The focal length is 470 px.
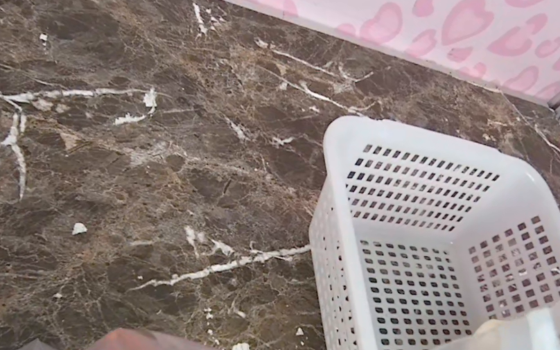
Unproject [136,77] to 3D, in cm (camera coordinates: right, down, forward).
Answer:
(-13.2, -7.8, 45.2)

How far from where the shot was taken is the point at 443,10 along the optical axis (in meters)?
0.681

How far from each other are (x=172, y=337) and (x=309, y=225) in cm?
17.3

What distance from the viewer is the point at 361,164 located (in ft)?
1.336

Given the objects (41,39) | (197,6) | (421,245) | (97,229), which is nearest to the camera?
(97,229)

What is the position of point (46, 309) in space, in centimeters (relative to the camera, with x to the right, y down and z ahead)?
(-15.8, 8.6, 30.7)

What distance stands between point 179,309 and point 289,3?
16.11 inches

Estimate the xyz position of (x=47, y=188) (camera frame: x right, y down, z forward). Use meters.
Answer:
(-0.175, 0.012, 0.356)

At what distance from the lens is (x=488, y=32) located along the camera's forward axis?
0.722 m

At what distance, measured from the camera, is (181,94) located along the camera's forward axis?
0.465 m

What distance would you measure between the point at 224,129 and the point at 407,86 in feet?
0.990

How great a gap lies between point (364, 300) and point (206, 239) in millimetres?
151

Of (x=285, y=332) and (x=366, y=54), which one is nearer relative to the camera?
(x=285, y=332)

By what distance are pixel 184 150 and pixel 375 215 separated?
191mm

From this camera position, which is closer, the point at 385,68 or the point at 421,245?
the point at 421,245

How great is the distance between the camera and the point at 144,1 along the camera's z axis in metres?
0.511

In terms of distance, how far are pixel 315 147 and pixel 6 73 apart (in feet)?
0.929

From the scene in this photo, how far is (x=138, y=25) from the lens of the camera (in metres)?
0.488

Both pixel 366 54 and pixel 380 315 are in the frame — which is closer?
pixel 380 315

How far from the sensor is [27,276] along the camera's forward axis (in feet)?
1.032

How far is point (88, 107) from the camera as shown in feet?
1.347

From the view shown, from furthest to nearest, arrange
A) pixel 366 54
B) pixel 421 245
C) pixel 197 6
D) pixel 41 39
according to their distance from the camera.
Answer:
pixel 366 54
pixel 197 6
pixel 421 245
pixel 41 39

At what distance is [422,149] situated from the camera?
413 millimetres
